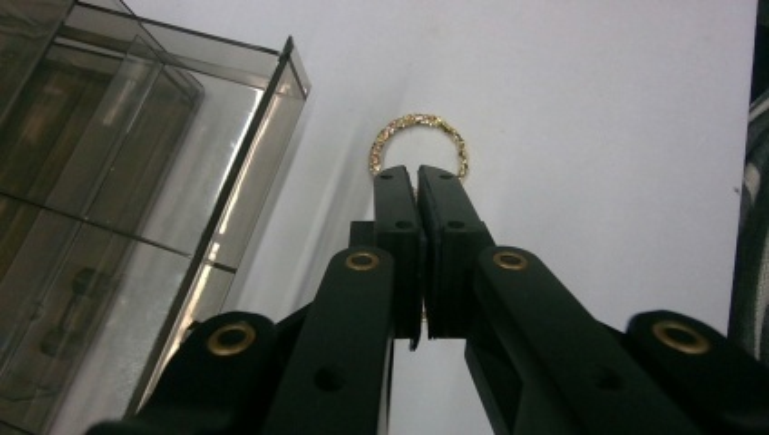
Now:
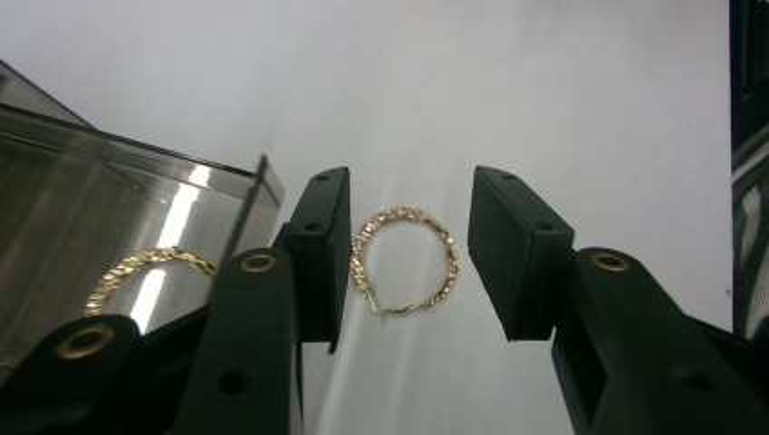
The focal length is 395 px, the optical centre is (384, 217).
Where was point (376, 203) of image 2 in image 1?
[395, 109]
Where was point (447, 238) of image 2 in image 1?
[458, 140]
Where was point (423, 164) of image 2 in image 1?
[439, 76]
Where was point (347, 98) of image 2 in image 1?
[371, 21]
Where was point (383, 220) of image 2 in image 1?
[400, 125]
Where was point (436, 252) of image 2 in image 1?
[448, 154]
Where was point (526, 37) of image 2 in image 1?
out of view
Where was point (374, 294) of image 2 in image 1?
hidden
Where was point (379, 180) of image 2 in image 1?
[399, 91]
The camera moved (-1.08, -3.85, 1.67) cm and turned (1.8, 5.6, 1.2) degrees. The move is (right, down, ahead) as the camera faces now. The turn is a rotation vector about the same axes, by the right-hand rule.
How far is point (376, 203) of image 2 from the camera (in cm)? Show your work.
Same point in image 1: (395, 109)
Lens distortion: small
With the camera's turn undone = (395, 109) rotated by (-1.8, -5.6, -1.2) degrees = (354, 122)
Parallax in y = 122 − 203 = -81 px
Pixels from centre = 122 − 217 = -95 px
Depth = (focal length × move down − pixels from centre × move ahead) ÷ parallax = (395 × (-3.85) − (-95) × 1.67) ÷ (-81) = (-1520.75 − (-158.65)) ÷ (-81) = -1362.1 ÷ (-81) = 16.8 cm
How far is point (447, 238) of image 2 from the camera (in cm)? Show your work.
Same point in image 1: (458, 140)
Lens distortion: small
With the camera's turn undone = (458, 140) rotated by (-1.8, -5.6, -1.2) degrees = (417, 153)
Parallax in y = 153 − 238 = -85 px
Pixels from centre = 153 − 217 = -64 px
Depth = (focal length × move down − pixels from centre × move ahead) ÷ parallax = (395 × (-3.85) − (-64) × 1.67) ÷ (-85) = (-1520.75 − (-106.88)) ÷ (-85) = -1413.87 ÷ (-85) = 16.6 cm
